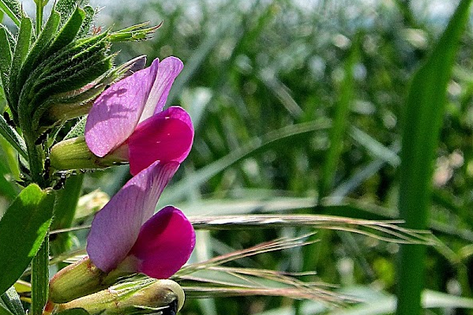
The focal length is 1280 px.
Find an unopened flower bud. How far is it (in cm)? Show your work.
Position in the image: (133, 300)
Endpoints: (58, 307), (185, 298)
Span in pixels = √((185 − 58)² + (307 − 298)²) = 127 px
True span ≈ 1.6 cm
Depth = focal length × true span / span in pixels = 1280 × 1.6 / 127 = 16.1 cm
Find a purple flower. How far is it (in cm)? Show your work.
Position in the image: (141, 228)
Endpoints: (122, 275), (170, 161)
Span in pixels = √((170 − 122)² + (275 − 161)²) = 124 px
True span ≈ 1.6 cm
Depth = focal length × true span / span in pixels = 1280 × 1.6 / 124 = 16.5 cm
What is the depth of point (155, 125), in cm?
16.7
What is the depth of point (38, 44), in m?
0.16
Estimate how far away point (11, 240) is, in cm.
15.8
